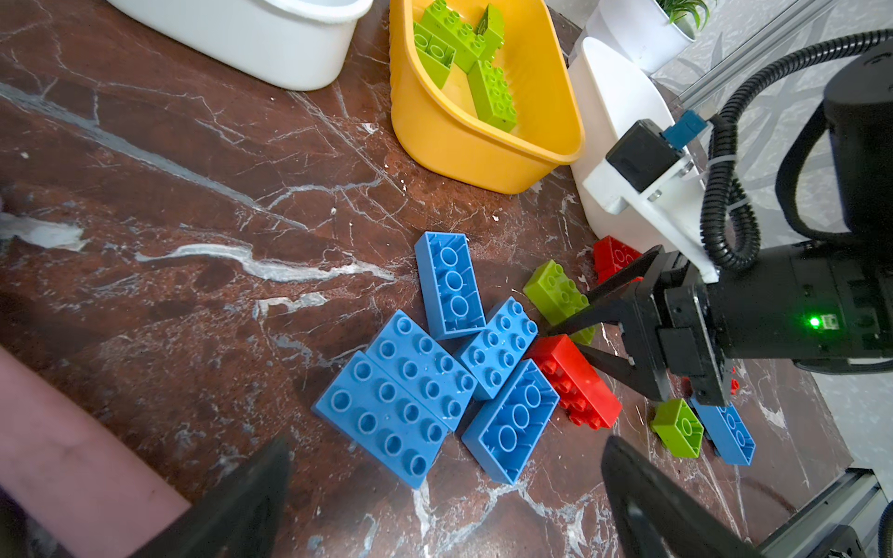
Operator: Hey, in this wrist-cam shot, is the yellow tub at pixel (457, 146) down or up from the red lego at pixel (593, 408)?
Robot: Up
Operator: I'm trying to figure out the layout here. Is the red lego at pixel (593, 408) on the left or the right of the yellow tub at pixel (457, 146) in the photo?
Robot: Right
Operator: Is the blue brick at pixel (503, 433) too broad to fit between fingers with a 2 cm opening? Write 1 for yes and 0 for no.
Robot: 1
